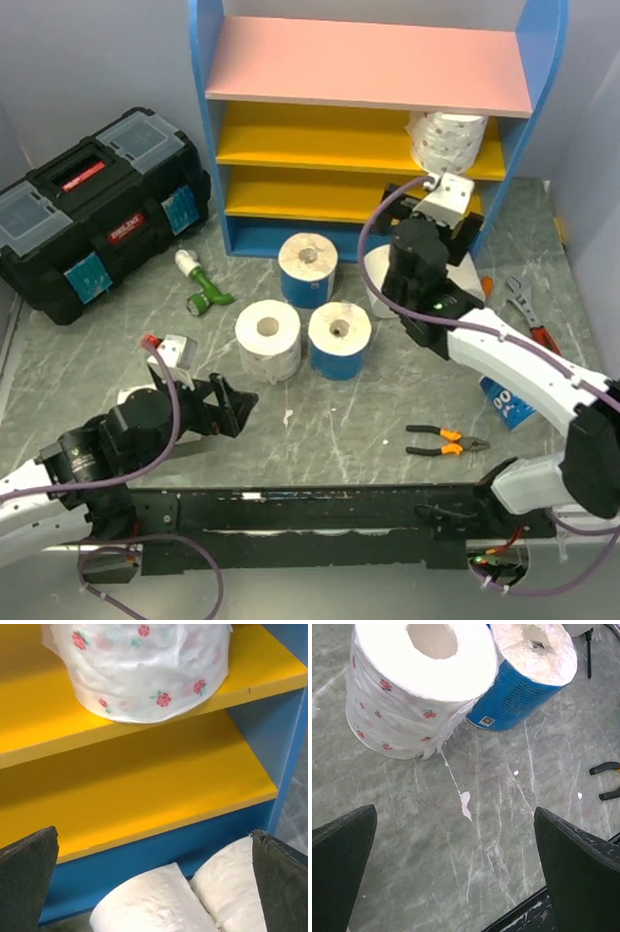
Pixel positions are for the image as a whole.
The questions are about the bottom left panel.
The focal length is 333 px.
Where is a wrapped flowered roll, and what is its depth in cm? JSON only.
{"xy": [137, 659], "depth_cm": 17.9}
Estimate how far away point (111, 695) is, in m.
0.199
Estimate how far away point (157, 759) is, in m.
0.375
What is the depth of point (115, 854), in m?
0.453
